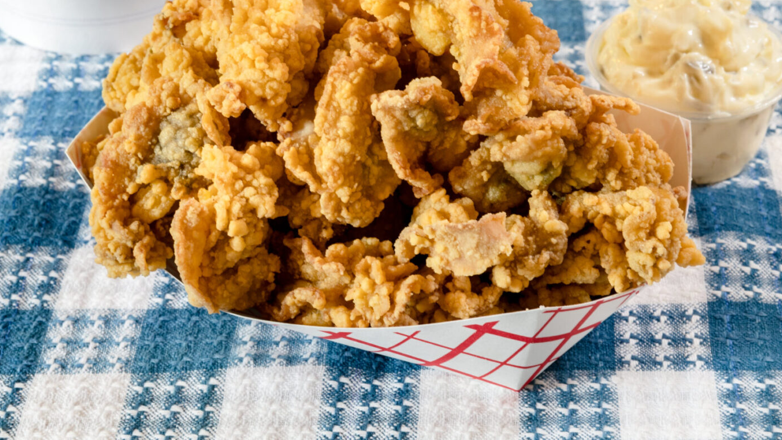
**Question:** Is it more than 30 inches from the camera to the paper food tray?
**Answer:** No

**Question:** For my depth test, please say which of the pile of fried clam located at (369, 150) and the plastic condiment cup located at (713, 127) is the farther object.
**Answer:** It's the plastic condiment cup.

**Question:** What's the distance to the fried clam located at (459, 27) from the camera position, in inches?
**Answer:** That's 12.1 inches.

